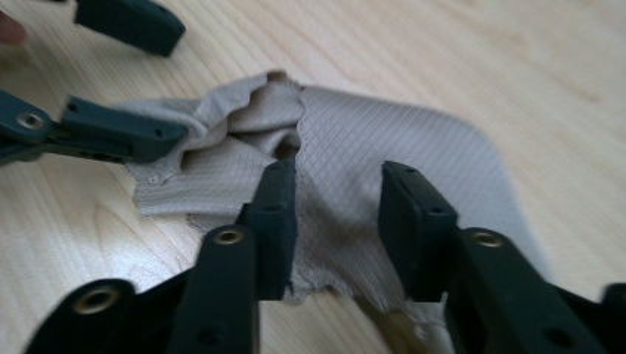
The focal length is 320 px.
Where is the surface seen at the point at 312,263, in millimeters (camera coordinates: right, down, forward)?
(0, 30, 109)

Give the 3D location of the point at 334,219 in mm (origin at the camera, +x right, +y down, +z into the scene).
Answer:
(7, 13, 99)

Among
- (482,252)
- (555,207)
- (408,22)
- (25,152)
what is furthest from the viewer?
(408,22)

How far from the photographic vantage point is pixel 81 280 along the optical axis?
0.400ft

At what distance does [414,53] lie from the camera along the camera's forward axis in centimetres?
17.1

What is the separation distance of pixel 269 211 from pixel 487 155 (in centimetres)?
7.4

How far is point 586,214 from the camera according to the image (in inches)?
5.66

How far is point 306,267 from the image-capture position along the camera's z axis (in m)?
0.11

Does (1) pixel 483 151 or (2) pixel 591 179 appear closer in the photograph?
(1) pixel 483 151

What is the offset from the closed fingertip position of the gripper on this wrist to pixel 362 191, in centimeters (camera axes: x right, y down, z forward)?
(0.7, -0.2, -1.3)

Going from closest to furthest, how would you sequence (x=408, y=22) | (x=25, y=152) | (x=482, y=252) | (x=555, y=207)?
(x=482, y=252)
(x=25, y=152)
(x=555, y=207)
(x=408, y=22)

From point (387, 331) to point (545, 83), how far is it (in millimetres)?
152

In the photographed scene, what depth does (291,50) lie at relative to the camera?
167 millimetres

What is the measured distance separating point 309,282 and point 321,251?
0.079ft

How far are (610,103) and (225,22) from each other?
208 millimetres

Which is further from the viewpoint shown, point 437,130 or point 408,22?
point 408,22

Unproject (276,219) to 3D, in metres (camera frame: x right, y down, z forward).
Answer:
(-0.008, 0.009, 0.070)

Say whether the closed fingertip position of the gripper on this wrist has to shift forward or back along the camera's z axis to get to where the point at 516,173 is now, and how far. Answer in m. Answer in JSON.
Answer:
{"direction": "forward", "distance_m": 0.037}

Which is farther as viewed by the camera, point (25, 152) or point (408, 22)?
point (408, 22)

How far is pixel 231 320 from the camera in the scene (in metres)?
0.05

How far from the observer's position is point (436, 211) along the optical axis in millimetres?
71

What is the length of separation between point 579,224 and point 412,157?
10.0 cm

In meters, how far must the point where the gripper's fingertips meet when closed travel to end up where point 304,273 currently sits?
0.03

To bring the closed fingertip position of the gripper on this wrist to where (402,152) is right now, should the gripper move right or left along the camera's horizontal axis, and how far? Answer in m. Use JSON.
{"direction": "right", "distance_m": 0.020}

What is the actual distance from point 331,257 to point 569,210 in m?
0.12

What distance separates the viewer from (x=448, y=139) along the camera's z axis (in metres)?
0.10

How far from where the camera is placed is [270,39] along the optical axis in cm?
16.9
